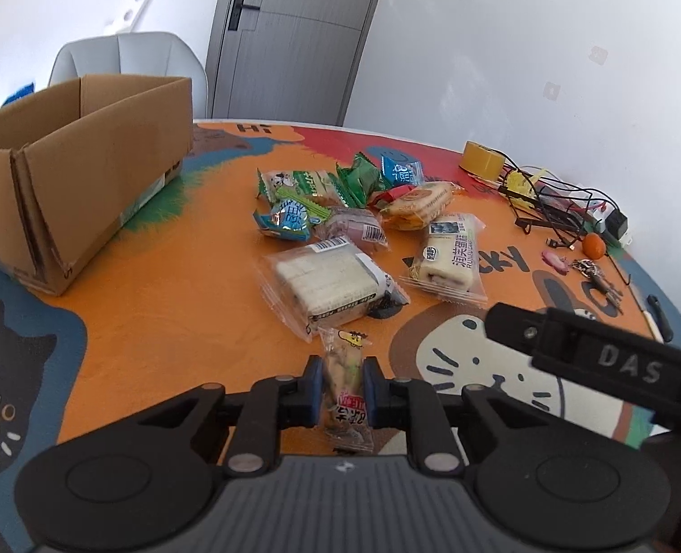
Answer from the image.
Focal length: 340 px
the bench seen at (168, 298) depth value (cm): 17.8
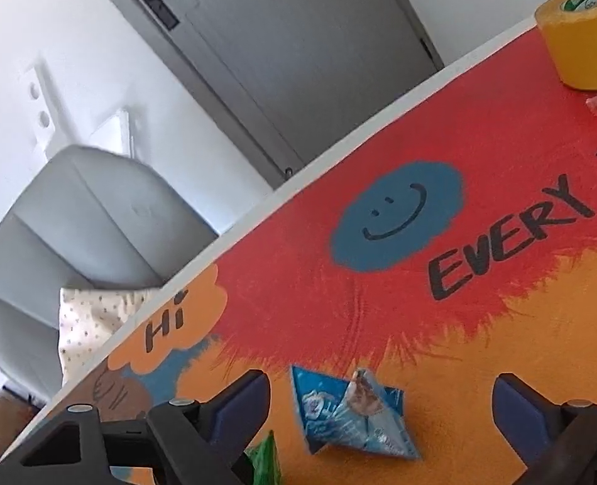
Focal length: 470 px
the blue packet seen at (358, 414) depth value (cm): 16.8
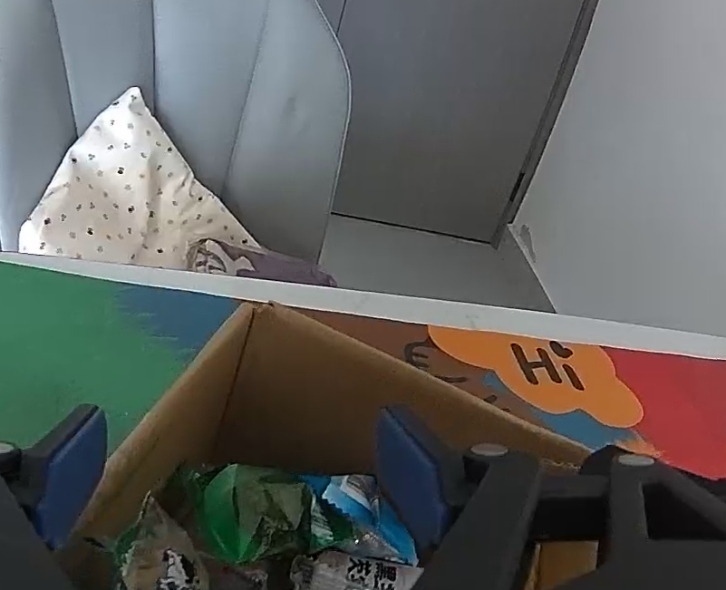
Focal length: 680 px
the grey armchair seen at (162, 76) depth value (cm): 72.7
